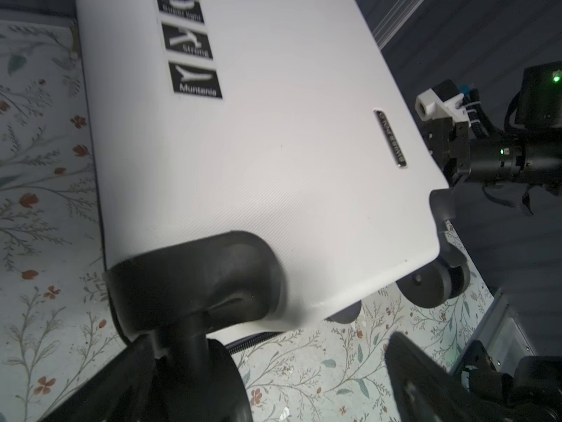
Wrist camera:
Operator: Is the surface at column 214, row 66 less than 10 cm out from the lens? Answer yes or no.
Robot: No.
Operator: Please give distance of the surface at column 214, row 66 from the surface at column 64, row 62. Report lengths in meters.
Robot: Best guess: 0.317 m.
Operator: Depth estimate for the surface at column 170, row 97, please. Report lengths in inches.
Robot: Looks like 4.7 in.
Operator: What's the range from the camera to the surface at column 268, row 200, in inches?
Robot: I'd say 5.1 in.
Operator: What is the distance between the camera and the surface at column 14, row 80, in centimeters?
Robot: It's 26.9 cm away.
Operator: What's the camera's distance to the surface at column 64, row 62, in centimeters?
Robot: 30.4 cm, roughly.
